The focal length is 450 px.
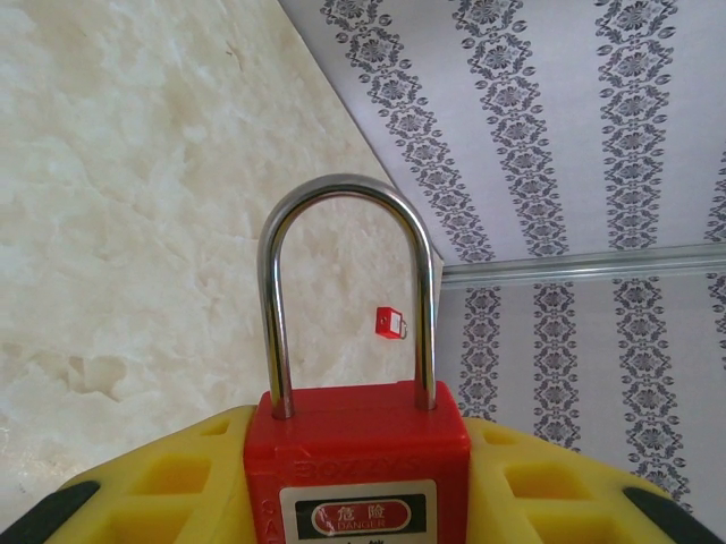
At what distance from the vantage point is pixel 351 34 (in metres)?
0.515

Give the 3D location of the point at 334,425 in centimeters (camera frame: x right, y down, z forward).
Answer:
(-0.4, 2.7, 7.9)

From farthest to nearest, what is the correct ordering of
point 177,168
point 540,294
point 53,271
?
1. point 540,294
2. point 177,168
3. point 53,271

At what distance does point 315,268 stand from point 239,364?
15.6cm

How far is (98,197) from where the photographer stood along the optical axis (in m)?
0.294

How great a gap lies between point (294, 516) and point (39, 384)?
0.250 metres

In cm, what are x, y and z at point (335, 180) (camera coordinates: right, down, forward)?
(-0.4, -1.7, 8.0)

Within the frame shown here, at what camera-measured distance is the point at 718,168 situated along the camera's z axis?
1.941 feet

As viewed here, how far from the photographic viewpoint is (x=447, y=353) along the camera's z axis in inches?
34.58

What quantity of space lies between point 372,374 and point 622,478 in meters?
0.556

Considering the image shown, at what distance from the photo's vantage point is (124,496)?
6.2 cm

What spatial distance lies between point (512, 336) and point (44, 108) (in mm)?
775

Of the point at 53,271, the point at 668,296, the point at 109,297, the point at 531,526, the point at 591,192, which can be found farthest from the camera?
the point at 668,296

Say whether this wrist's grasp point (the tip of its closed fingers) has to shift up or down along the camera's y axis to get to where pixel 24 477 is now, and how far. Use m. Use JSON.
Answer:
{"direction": "down", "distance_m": 0.078}

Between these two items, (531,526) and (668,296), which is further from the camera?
(668,296)

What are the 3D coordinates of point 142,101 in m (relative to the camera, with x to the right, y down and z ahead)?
(-0.158, -0.130, 0.329)

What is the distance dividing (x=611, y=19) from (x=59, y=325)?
563 mm

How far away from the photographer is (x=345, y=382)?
550 millimetres

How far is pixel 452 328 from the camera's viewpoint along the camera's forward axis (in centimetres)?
89.8

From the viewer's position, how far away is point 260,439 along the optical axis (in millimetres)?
78

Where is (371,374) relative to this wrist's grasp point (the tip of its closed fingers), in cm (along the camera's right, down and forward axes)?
(2.1, 10.1, 51.9)

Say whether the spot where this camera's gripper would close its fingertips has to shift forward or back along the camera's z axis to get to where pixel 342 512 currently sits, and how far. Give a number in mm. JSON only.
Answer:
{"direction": "back", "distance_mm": 18}

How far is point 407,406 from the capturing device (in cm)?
8.5

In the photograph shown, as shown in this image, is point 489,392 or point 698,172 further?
point 489,392

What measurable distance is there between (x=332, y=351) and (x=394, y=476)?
462 mm

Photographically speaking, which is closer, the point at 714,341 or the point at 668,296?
the point at 714,341

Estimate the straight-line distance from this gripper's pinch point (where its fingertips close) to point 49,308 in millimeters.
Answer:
250
